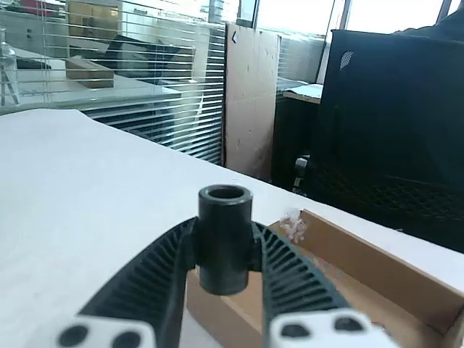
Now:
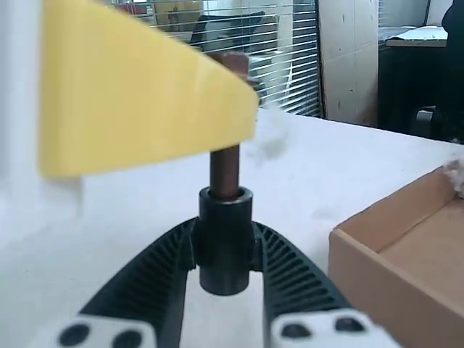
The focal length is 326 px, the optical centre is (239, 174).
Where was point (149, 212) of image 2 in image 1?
[42, 241]
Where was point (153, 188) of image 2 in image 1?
[47, 218]
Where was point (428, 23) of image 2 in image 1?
[317, 82]
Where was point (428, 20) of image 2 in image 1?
[318, 79]
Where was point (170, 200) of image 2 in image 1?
[63, 231]
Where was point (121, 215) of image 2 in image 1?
[12, 244]
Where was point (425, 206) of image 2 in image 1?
hidden
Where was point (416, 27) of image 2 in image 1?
[308, 83]
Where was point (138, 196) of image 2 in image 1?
[31, 225]
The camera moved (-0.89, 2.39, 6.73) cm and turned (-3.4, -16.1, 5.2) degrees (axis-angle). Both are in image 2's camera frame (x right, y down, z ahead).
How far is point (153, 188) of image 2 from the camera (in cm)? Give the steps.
Match in image 1: (47, 218)
Lens distortion: small
With the camera's turn undone = (47, 218) rotated by (3.4, 16.1, -5.2) degrees = (159, 206)
Shift in y = 206 − 188 = 18 px
Pixels from centre = 206 − 174 = 32 px
Depth = (focal length × move down − pixels from centre × move ahead) / shift = (326 × 2.39 − 32 × 6.73) / 18 = (779.14 − 215.36) / 18 = 563.78 / 18 = 31.3 cm
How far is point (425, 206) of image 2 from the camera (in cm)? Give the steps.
Match in image 1: hidden, so can't triangulate
Depth by eye ≈ 21.0 cm
